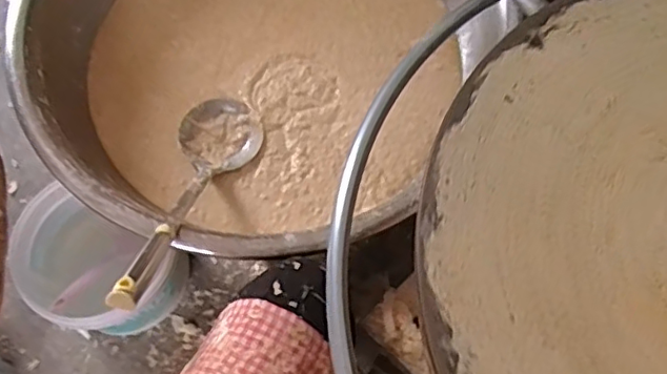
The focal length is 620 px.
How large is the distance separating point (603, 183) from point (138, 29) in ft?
2.12

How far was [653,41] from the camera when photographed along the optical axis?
54.9cm

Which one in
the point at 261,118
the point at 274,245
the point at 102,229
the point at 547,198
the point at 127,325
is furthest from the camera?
the point at 102,229

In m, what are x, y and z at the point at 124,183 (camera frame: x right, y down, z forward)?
(-0.262, -0.005, 0.782)

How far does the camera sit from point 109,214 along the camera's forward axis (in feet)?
2.13

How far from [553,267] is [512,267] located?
3.1 centimetres

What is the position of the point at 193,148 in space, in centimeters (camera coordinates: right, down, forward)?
(-18.1, -5.0, 80.6)

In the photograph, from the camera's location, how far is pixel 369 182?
2.577 ft

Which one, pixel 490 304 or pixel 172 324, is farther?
pixel 172 324

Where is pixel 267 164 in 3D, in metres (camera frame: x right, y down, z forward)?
(-0.084, -0.029, 0.802)

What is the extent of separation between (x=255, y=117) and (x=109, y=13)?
263 mm

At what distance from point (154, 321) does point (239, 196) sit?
347mm

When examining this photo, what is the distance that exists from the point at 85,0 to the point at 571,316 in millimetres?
724

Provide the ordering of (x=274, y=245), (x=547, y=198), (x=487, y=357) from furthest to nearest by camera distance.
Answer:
1. (x=274, y=245)
2. (x=547, y=198)
3. (x=487, y=357)

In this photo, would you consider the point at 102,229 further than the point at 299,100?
Yes

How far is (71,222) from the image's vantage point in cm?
100.7

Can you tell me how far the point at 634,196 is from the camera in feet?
1.61

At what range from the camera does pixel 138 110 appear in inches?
32.86

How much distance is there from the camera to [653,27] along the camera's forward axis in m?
0.55

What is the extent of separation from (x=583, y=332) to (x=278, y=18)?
0.61 meters

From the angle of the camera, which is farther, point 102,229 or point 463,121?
point 102,229

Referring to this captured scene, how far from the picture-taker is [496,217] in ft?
1.60

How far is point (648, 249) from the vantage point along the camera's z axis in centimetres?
47.4
